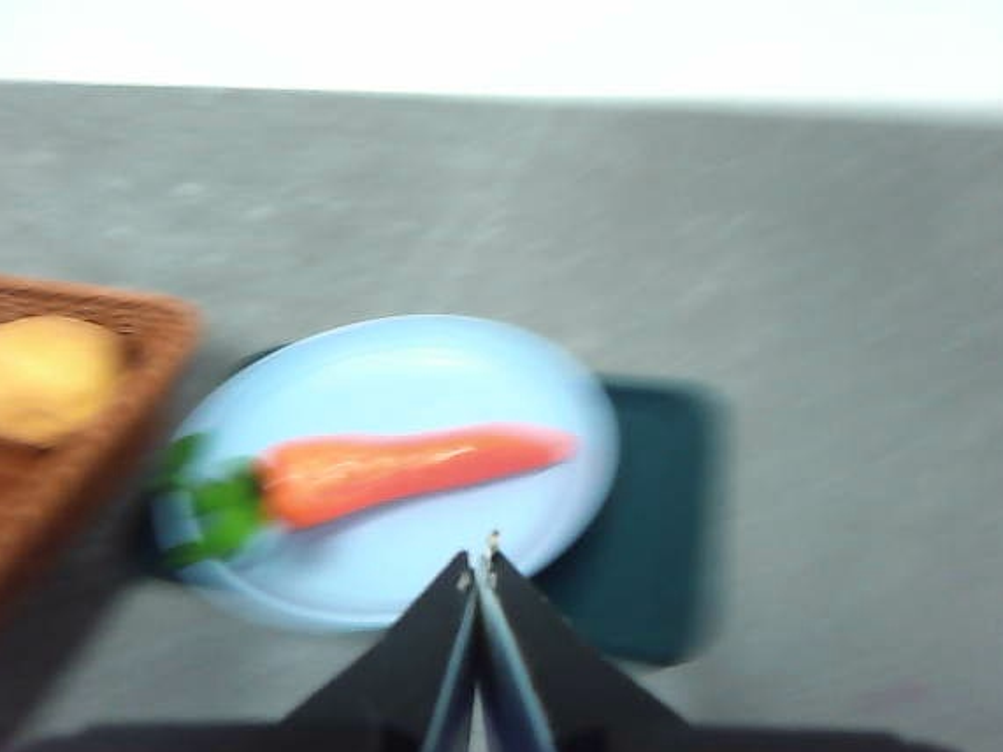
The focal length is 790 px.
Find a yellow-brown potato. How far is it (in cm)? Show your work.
Position in the image: (32, 378)
Endpoints: (15, 440), (45, 317)
Size in pixels = sqrt((45 - 15)^2 + (440 - 317)^2) = 127 px
Actual size: about 6.2 cm
Depth = focal length * actual size / size in pixels = 790 * 6.2 / 127 = 38.6 cm
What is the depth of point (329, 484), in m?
0.341
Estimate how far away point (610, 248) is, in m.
0.537
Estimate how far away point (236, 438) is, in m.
0.398
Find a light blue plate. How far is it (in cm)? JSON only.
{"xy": [403, 373], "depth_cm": 42.7}
